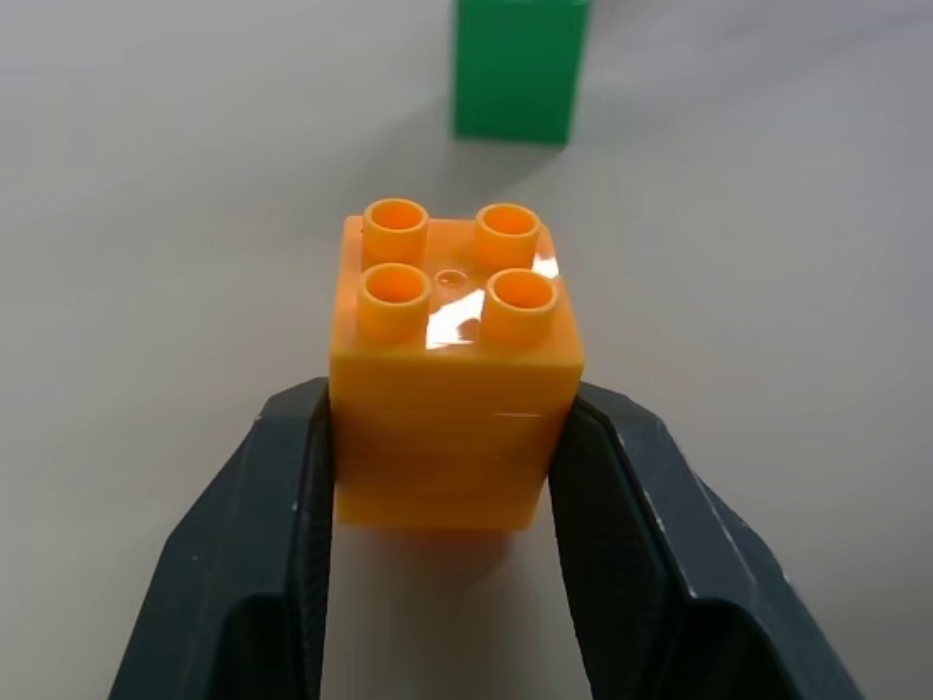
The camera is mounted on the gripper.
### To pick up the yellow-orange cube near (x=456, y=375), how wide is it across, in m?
0.031m

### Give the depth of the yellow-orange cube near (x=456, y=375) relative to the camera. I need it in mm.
83mm

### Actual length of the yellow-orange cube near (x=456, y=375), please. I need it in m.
0.047m

